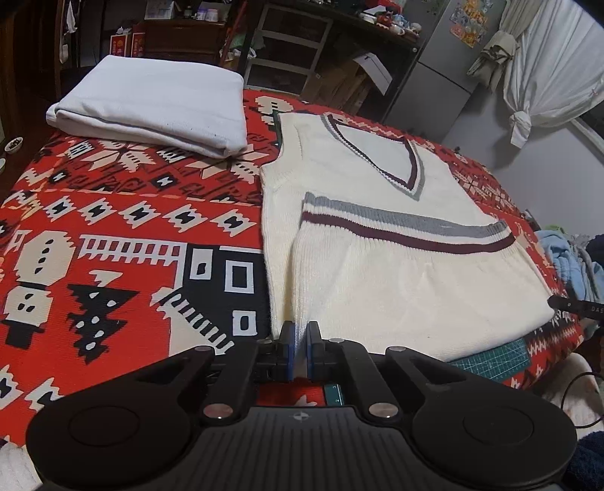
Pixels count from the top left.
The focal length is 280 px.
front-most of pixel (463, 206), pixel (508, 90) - pixel (463, 206)
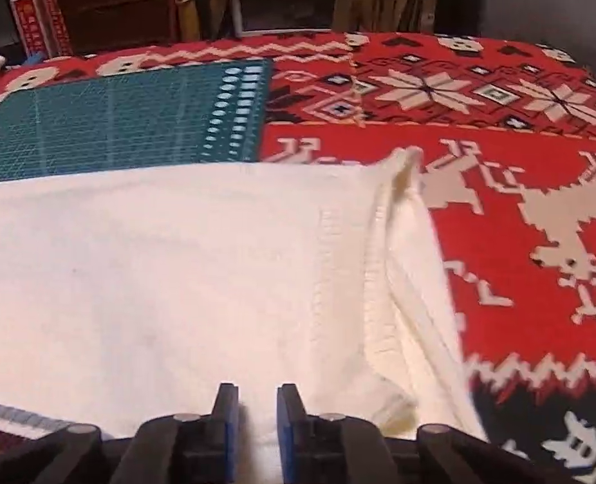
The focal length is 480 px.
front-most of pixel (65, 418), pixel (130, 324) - pixel (65, 418)
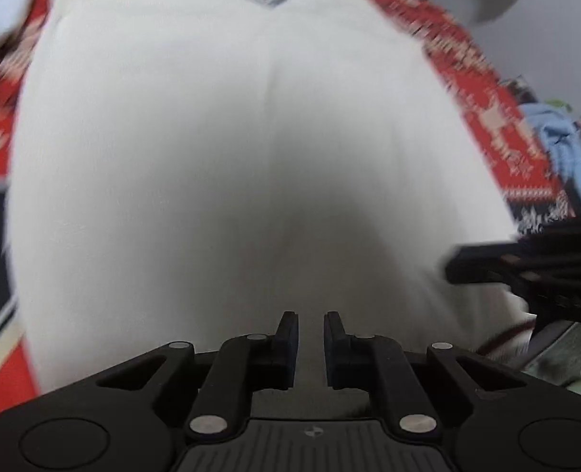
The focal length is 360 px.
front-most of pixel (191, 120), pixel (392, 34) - pixel (191, 120)
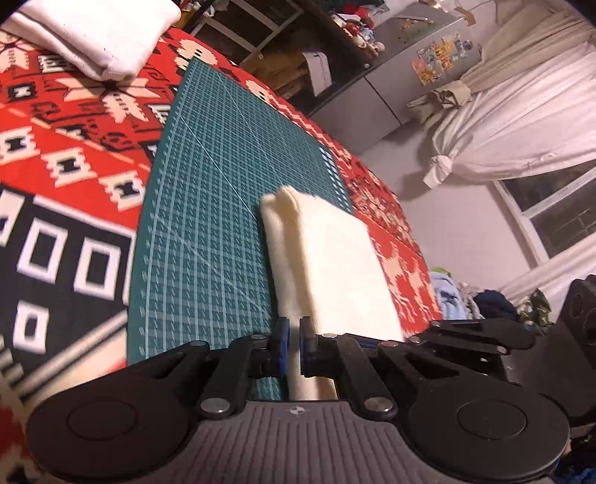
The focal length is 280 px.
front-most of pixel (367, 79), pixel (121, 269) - pixel (121, 269)
